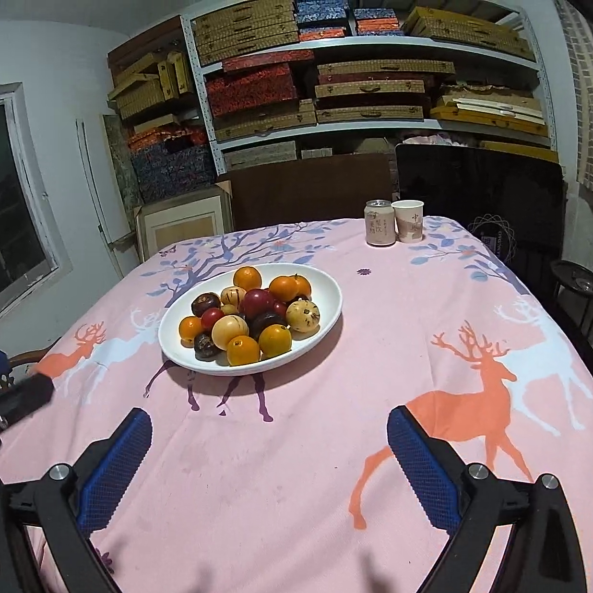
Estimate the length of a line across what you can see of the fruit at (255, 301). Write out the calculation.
Actual size: about 4.5 cm
Edges: (239, 310), (271, 294)
Size in pixels = sqrt((271 - 239)^2 + (310 - 294)^2) = 36 px
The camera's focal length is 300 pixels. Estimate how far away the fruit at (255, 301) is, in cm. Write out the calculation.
Depth = focal length * actual size / size in pixels = 300 * 4.5 / 36 = 37.5 cm
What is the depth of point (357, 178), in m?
1.275
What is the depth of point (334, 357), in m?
0.337
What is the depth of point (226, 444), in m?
0.264
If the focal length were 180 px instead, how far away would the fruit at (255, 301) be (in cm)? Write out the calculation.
Depth = focal length * actual size / size in pixels = 180 * 4.5 / 36 = 22.5 cm
